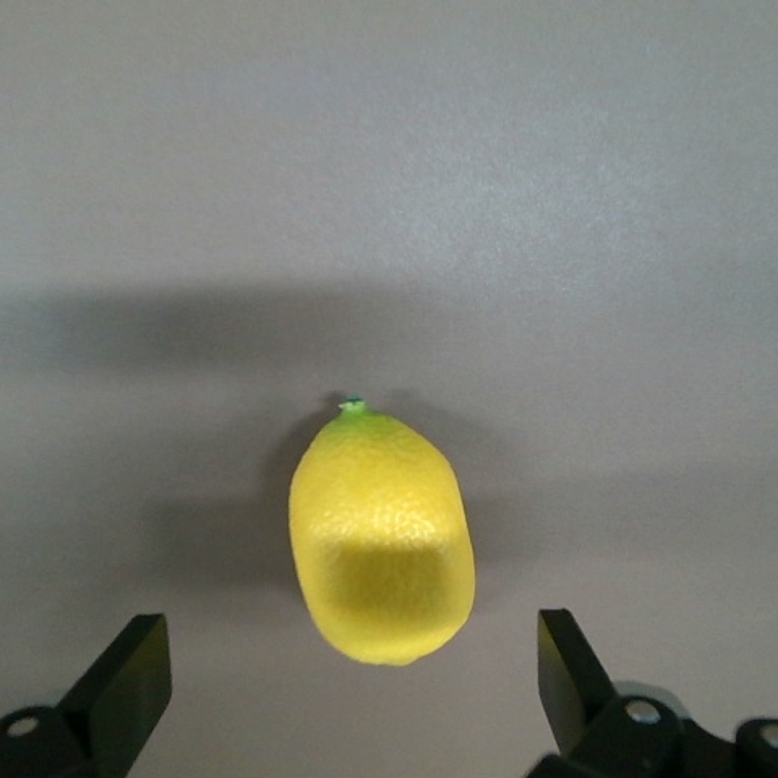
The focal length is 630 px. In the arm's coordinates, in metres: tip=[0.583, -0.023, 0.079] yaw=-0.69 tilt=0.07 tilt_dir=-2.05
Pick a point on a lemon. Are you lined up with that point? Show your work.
Lemon: pixel (380, 537)
Where the gripper would land: (358, 573)
Gap right in the image ≈ 0.007 m
Gap up in the image ≈ 0.011 m
Image right, in the arm's axes = (cos(yaw), sin(yaw)) = (cos(-0.69), sin(-0.69)) = (0.771, -0.637)
Image up, in the arm's axes = (-sin(yaw), cos(yaw)) = (0.637, 0.771)
Move = gap right * image right + gap up * image up = 0.007 * (0.771, -0.637) + 0.011 * (0.637, 0.771) = (0.012, 0.004) m
Target = tip + move = (0.583, -0.023) + (0.012, 0.004) = (0.595, -0.019) m
Distance to move = sqrt(0.012^2 + 0.004^2) = 0.013 m
Lined up (within 0.02 m)? 0.013 < 0.02, so yes
